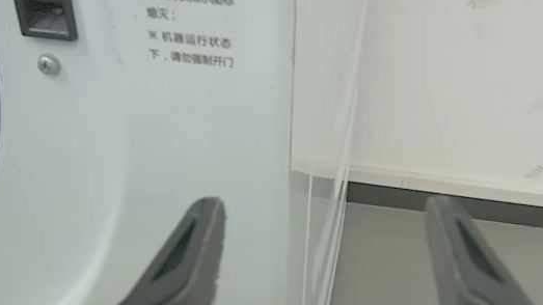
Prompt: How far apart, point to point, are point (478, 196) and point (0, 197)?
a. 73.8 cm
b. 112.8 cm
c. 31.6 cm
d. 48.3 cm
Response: a.

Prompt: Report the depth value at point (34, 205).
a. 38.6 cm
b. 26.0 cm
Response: b.

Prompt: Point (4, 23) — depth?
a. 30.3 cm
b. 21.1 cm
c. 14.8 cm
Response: b.

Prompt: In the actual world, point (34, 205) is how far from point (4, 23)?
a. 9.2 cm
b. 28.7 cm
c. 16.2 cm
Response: a.

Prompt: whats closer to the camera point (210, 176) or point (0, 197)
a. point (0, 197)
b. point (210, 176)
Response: b.

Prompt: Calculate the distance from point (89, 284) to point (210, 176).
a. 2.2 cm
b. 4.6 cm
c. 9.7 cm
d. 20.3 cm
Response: c.

